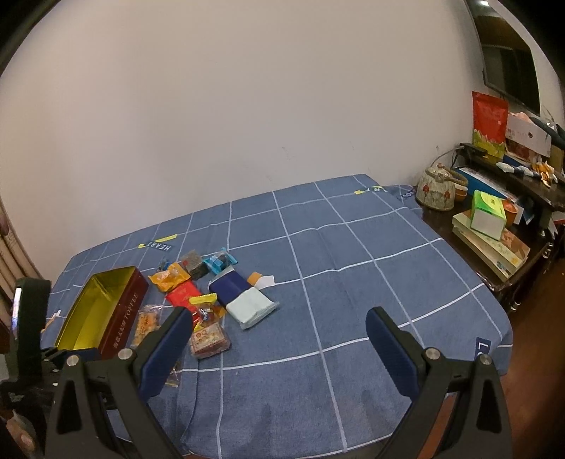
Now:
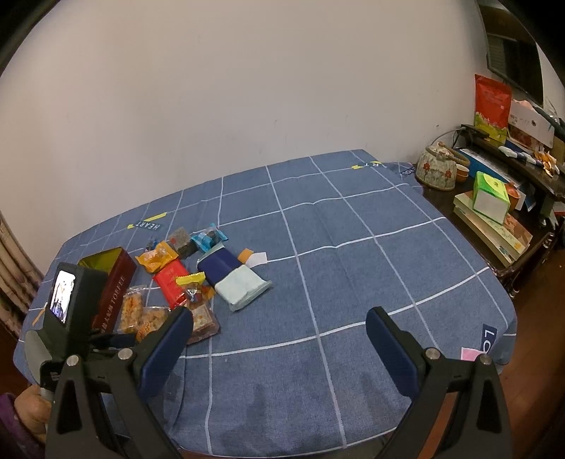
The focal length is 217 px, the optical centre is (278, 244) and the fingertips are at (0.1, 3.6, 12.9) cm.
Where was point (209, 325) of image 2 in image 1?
[221, 341]
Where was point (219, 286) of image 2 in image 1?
[230, 306]
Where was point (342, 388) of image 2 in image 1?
[343, 399]
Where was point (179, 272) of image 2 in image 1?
[192, 292]
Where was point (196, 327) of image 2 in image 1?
[208, 342]
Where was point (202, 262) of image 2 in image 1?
[213, 283]
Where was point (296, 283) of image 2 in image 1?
[302, 304]
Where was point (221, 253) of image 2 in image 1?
[231, 275]
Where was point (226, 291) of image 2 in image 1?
[237, 310]
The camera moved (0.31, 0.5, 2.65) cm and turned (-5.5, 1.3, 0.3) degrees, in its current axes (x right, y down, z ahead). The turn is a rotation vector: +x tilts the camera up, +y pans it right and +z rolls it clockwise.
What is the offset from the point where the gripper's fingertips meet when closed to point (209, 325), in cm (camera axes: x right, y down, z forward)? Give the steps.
Match in image 1: (221, 341)
Lens distortion: small
With the camera's turn undone = (221, 341) rotated by (5.5, -1.3, -0.3) degrees = (218, 318)
Parallax in x = 218 - 209 = 9 px, too small to triangulate
Estimated depth ≈ 23.1 cm
Right of the camera ≈ -8.0 cm
Down from the camera ≈ 9.4 cm
From the fingertips = (right, down, depth) - fingertips = (-8.0, 9.4, 23.1) - (0.1, 3.6, 12.9) = (-8.1, 5.8, 10.2) cm
Between the fingers? no
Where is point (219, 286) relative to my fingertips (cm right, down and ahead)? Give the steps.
Match in image 1: (230, 306)
Lens distortion: small
With the camera's turn undone = (230, 306) rotated by (5.5, -1.3, -0.3) degrees = (226, 285)
Parallax in x = 226 - 219 = 7 px, too small to triangulate
Estimated depth ≈ 27.9 cm
Right of the camera ≈ -7.9 cm
Down from the camera ≈ 5.7 cm
From the fingertips = (right, down, depth) - fingertips = (-7.9, 5.7, 27.9) - (0.1, 3.6, 12.9) = (-8.0, 2.1, 15.0) cm
Between the fingers? no
